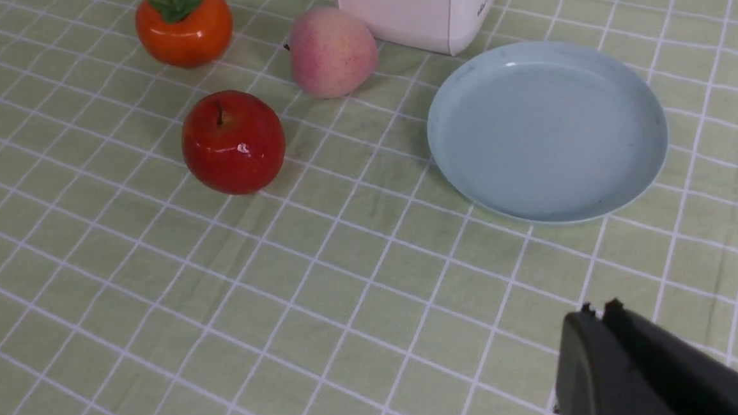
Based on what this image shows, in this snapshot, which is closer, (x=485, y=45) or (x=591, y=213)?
(x=591, y=213)

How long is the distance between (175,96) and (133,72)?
65 mm

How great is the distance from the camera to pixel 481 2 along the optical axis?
0.500m

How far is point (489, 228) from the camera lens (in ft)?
1.465

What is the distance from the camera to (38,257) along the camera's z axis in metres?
0.489

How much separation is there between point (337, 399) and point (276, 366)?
5.1 cm

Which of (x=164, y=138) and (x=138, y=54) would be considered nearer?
(x=164, y=138)

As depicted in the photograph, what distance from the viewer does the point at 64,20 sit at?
661 millimetres

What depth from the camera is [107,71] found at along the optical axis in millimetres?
604

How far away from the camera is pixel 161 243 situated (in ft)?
1.571

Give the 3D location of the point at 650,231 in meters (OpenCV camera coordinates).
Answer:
(0.208, 0.017, 0.428)

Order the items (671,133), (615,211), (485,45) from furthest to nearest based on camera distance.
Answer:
1. (485,45)
2. (671,133)
3. (615,211)

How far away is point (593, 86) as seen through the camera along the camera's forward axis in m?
0.503

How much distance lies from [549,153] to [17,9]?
62.8cm

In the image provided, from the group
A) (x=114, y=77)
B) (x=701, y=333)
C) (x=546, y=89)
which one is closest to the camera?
(x=701, y=333)

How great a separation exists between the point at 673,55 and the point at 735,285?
223mm

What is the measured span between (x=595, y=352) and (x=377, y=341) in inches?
12.93

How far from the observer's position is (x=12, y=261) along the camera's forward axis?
0.490 m

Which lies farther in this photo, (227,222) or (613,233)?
(227,222)

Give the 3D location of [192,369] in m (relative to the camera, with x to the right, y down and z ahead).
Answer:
(-0.126, 0.116, 0.416)

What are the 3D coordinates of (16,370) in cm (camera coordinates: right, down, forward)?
(-26.4, 12.2, 43.5)

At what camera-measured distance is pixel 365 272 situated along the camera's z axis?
1.445ft

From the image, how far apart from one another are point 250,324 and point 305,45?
231 millimetres
